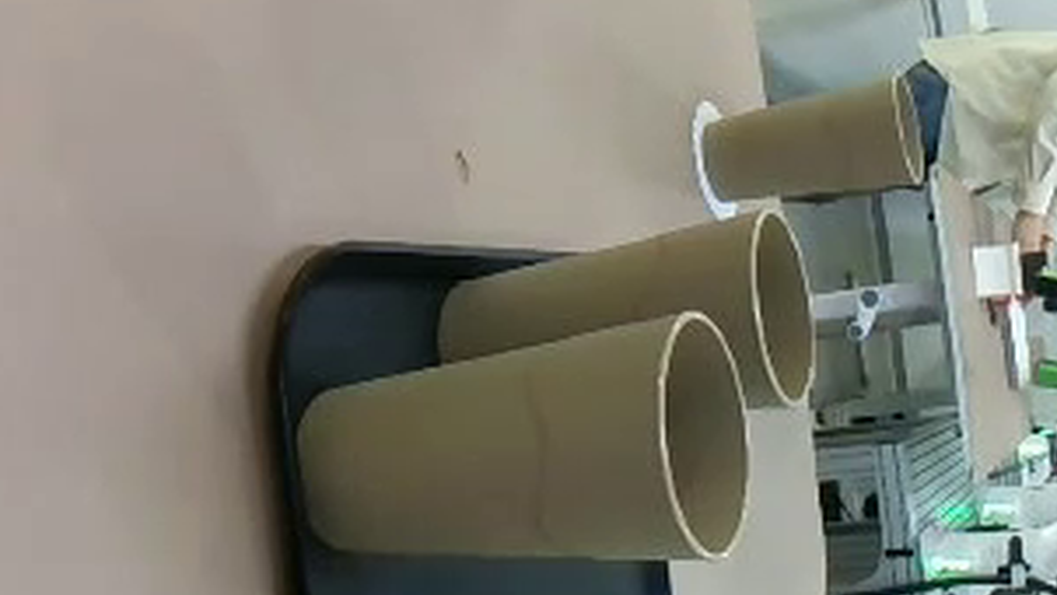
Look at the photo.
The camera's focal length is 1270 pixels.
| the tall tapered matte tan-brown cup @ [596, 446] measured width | 7.1 centimeters |
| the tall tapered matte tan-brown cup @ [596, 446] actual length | 16.9 centimeters |
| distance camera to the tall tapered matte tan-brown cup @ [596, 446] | 41.0 centimeters |
